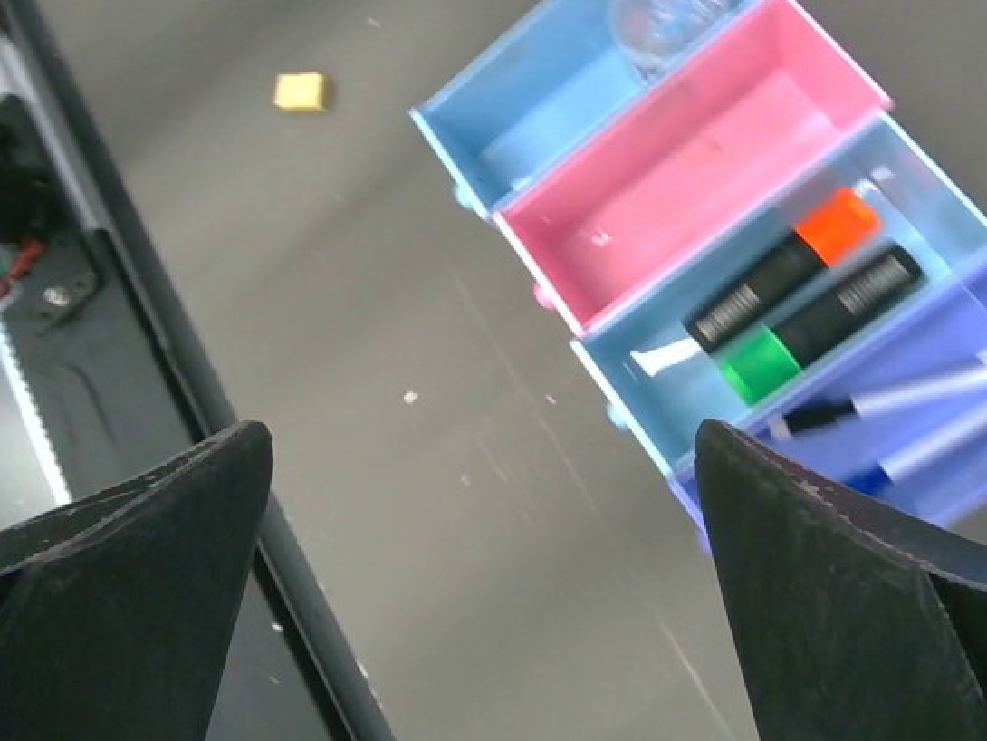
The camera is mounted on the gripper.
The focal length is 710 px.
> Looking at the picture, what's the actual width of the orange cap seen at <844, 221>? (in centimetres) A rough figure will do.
3 centimetres.
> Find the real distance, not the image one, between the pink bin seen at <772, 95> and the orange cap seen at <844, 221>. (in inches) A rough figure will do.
3 inches.
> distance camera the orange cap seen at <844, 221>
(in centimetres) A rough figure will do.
35 centimetres.
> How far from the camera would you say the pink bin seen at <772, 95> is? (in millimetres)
377 millimetres.
